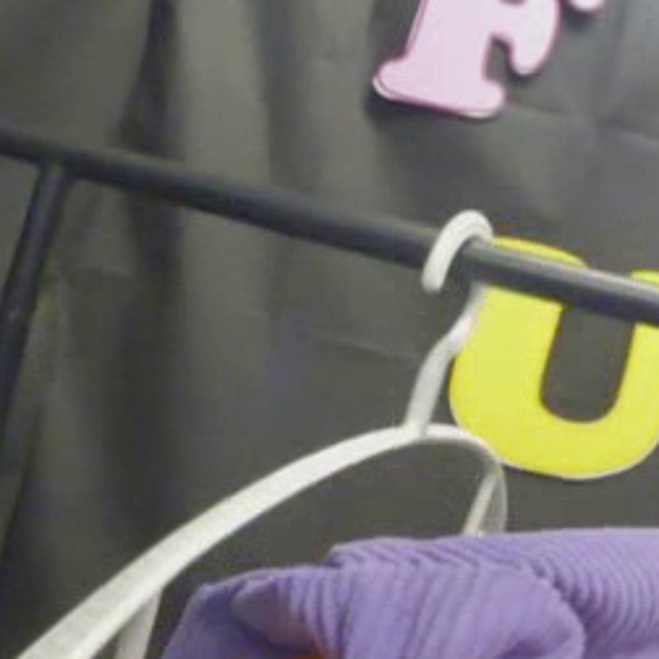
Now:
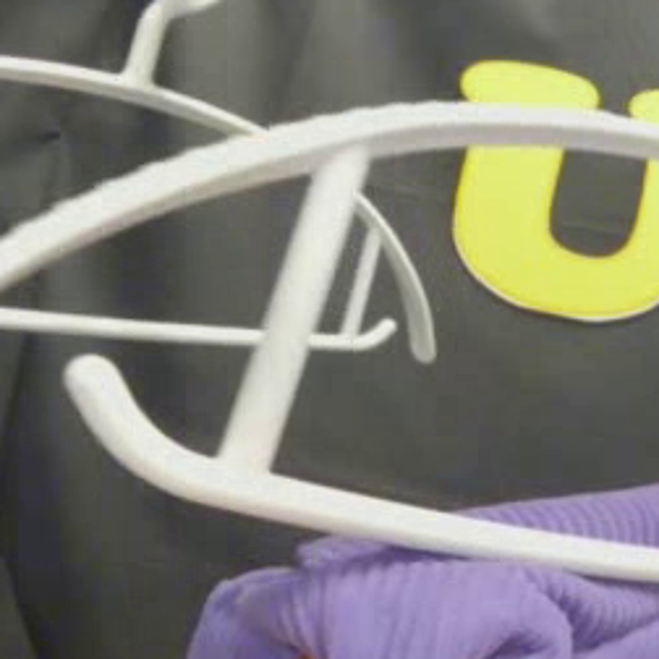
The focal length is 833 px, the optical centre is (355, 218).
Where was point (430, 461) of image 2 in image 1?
hidden
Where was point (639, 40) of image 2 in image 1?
[628, 223]
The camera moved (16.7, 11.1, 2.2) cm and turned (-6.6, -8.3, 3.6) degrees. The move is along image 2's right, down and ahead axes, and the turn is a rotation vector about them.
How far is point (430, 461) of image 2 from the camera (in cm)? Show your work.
Match in image 1: hidden, so can't triangulate
Estimated depth: about 97.2 cm
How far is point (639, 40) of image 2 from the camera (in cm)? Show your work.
Match in image 1: (628, 223)
Lens distortion: too large to triangulate
Estimated depth: about 103.7 cm
